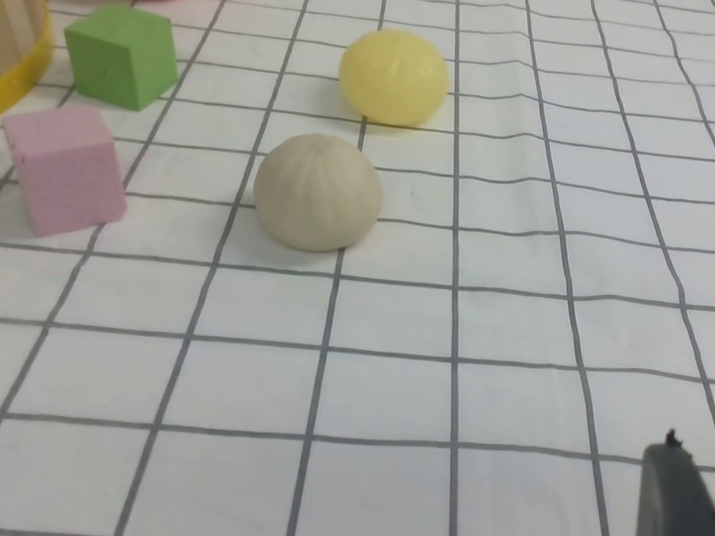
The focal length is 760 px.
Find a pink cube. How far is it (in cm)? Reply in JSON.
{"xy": [68, 172], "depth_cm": 29.5}
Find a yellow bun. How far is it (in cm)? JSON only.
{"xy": [392, 77], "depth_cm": 37.4}
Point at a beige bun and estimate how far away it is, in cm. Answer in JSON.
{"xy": [318, 194], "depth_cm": 29.8}
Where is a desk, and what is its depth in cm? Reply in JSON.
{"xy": [371, 503], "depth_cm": 24.3}
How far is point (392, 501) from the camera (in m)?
0.24
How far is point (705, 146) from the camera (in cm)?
42.5
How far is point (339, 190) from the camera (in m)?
0.30
